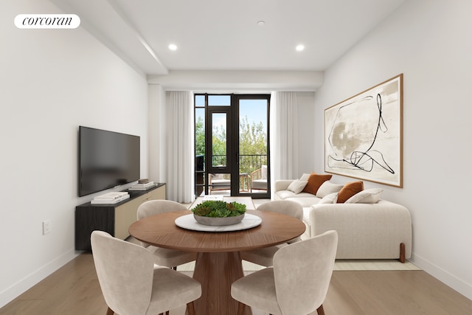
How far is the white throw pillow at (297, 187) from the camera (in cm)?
476.8
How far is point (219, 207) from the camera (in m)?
1.648
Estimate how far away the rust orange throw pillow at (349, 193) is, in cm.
318.2
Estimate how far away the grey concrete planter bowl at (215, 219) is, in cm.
156.7
